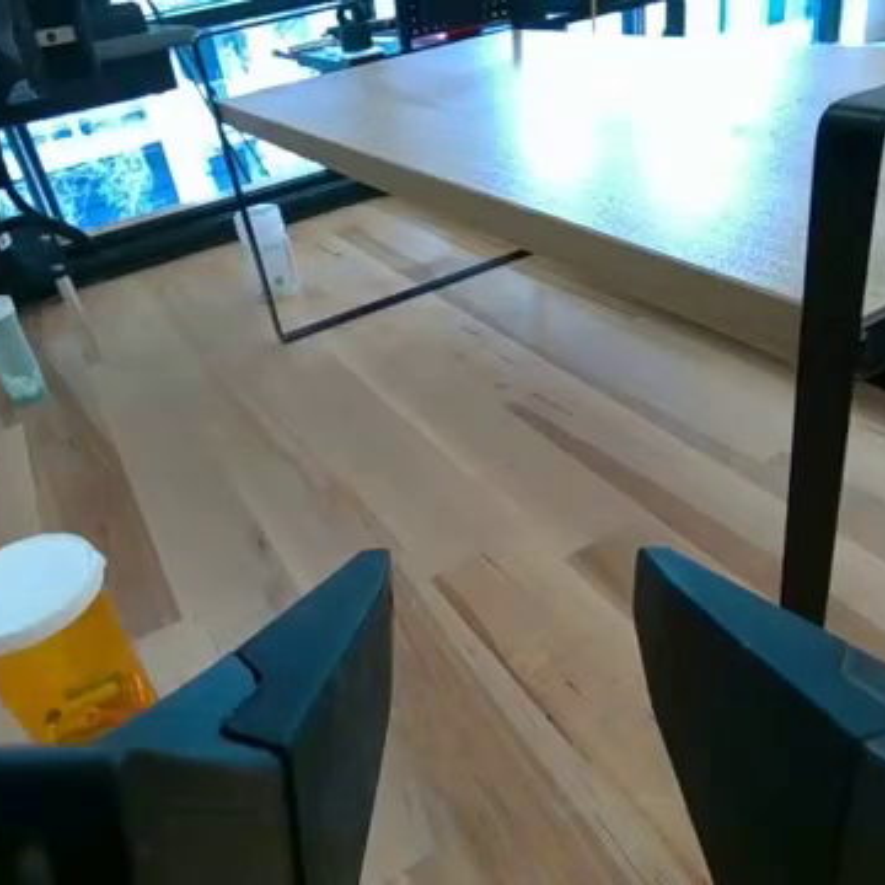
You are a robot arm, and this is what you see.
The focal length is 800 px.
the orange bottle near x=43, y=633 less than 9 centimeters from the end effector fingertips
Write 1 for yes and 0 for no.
0
